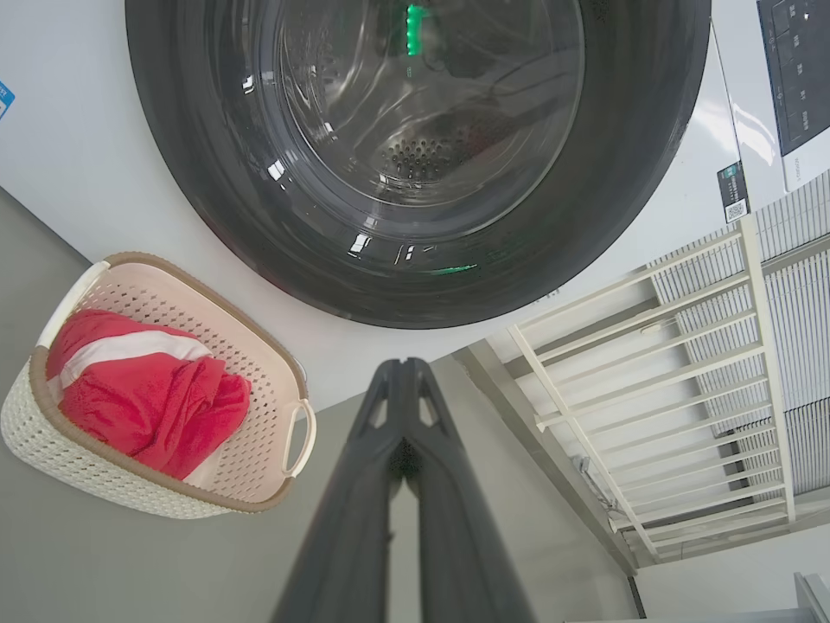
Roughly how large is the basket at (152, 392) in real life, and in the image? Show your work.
Actual size ~ 28.5 cm
Edge pixels: (42, 331), (297, 473)
Size in the image = sqrt((297 - 42)**2 + (473 - 331)**2) = 292 px
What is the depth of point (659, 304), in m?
1.570
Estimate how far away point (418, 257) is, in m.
0.472
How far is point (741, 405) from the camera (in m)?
1.729
